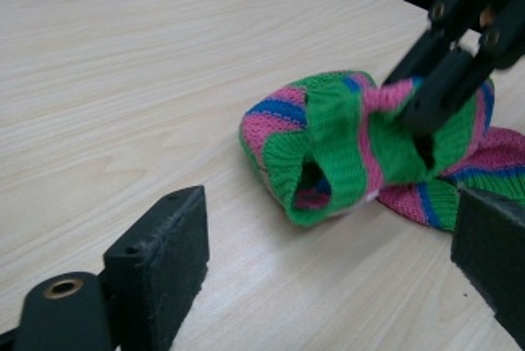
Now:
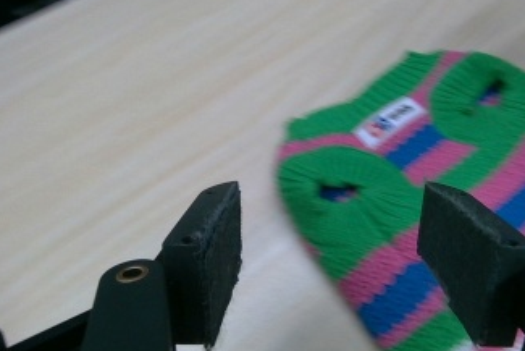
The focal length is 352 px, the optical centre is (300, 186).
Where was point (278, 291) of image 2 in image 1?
[184, 104]
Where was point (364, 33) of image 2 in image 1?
[256, 13]
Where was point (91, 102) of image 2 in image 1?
[45, 9]
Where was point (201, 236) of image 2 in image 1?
on the gripper
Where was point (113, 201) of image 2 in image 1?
[63, 56]
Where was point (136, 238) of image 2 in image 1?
[81, 74]
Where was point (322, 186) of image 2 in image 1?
moved
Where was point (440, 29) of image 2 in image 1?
[303, 19]
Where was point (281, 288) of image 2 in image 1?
[186, 102]
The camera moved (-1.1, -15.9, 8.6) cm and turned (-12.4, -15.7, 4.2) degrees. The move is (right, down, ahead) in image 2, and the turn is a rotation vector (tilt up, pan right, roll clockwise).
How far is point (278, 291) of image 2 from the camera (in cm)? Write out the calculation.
In image 1: (184, 104)
Lens distortion: small
With the camera's turn undone = (184, 104) rotated by (12.4, 15.7, -4.2) degrees = (272, 30)
Shift in y = 30 - 291 = -261 px
Pixels from centre = 30 - 186 = -156 px
Depth = (focal length * move down - pixels from centre * move ahead) / shift = (352 * (-15.9) - (-156) * 8.6) / (-261) = (-5596.8 - (-1341.6)) / (-261) = -4255.2 / (-261) = 16.3 cm
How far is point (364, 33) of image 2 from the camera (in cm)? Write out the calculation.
In image 1: (256, 13)
Lens distortion: small
With the camera's turn undone = (256, 13) rotated by (12.4, 15.7, -4.2) degrees = (336, -94)
Shift in y = -94 - 33 = -127 px
Pixels from centre = -94 - 186 = -280 px
Depth = (focal length * move down - pixels from centre * move ahead) / shift = (352 * (-15.9) - (-280) * 8.6) / (-127) = (-5596.8 - (-2408)) / (-127) = -3188.8 / (-127) = 25.1 cm
